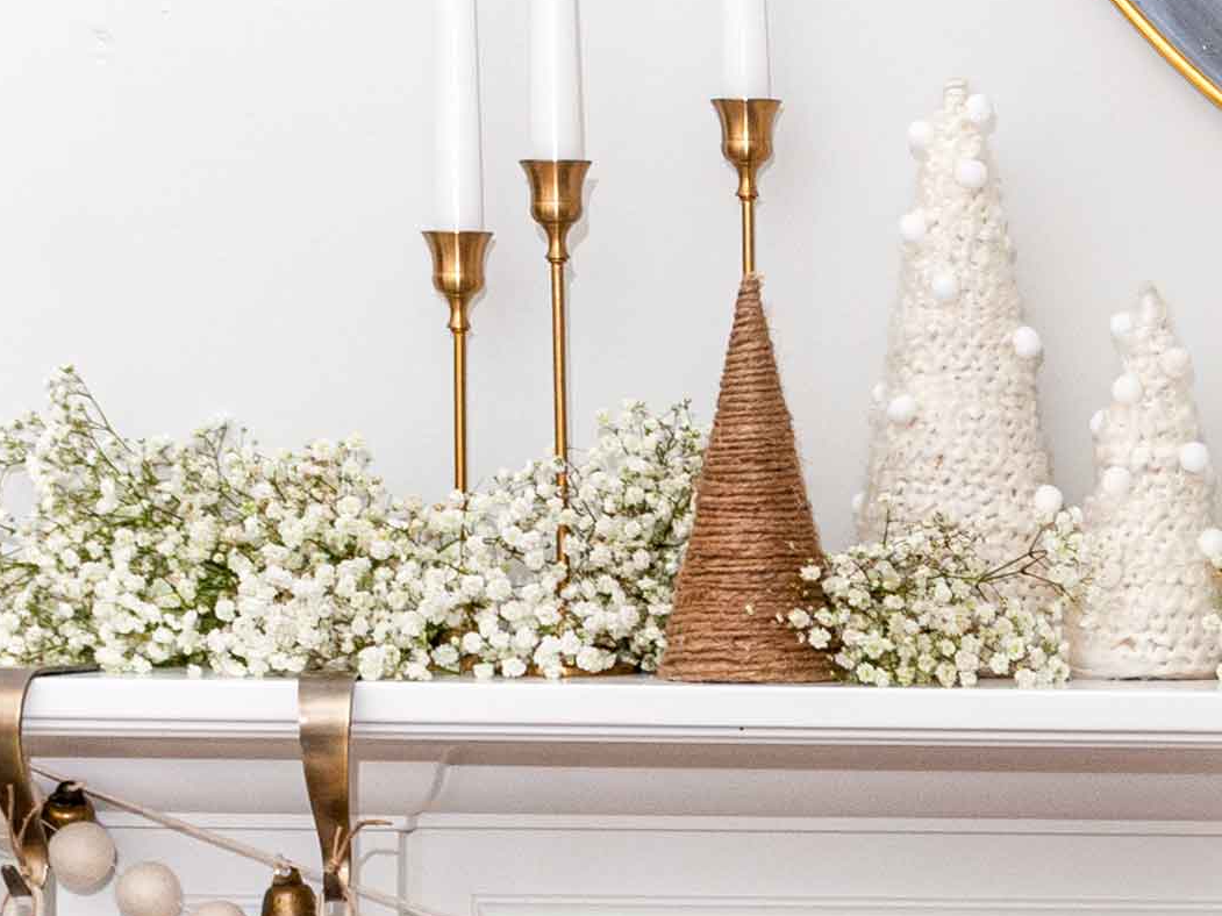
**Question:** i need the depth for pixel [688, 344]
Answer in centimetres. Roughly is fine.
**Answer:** 144 cm

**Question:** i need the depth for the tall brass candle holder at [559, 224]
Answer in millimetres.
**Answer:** 1352 mm

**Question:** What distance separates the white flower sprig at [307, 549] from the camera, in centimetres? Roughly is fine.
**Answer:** 131 cm

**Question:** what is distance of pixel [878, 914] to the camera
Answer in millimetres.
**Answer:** 1375 mm

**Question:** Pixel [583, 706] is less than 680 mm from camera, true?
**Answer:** No

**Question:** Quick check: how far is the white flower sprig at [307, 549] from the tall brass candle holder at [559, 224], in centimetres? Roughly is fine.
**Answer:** 19 cm

